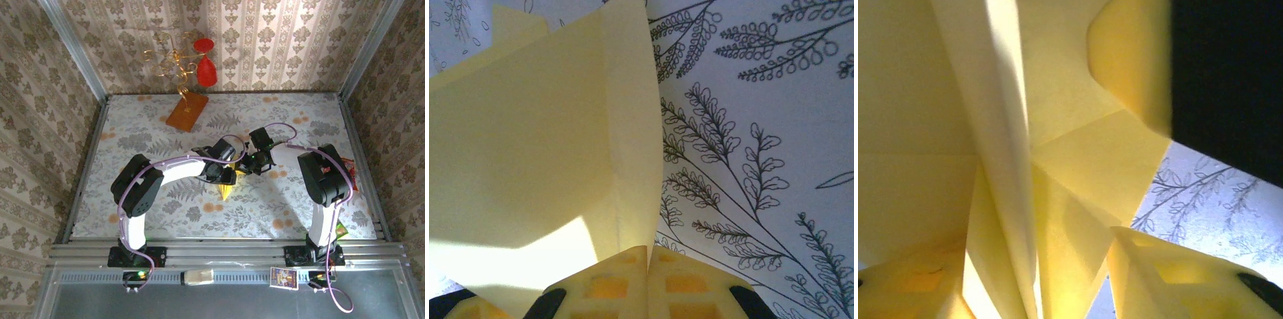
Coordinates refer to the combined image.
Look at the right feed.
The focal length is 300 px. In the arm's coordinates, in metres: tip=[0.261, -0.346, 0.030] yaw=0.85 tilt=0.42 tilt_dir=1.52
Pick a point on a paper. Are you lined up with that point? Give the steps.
Paper: at (908, 101)
Spot straight below the gripper: (1038, 227)
Offset right in the image ~ -0.037 m
Offset up in the image ~ 0.045 m
Image right, in the arm's axes = (cos(yaw), sin(yaw)) = (cos(0.85), sin(0.85)) = (0.660, 0.751)
Image up, in the arm's axes = (-sin(yaw), cos(yaw)) = (-0.751, 0.660)
Move = offset right * image right + offset up * image up = -0.037 * (0.660, 0.751) + 0.045 * (-0.751, 0.660) = (-0.058, 0.002) m
Goal = tip + move = (0.261, -0.346) + (-0.058, 0.002) = (0.203, -0.344) m
Length of the move = sqrt((-0.058)**2 + 0.002**2) = 0.058 m
Lined up (within 0.02 m)? 0.058 >= 0.02, so no
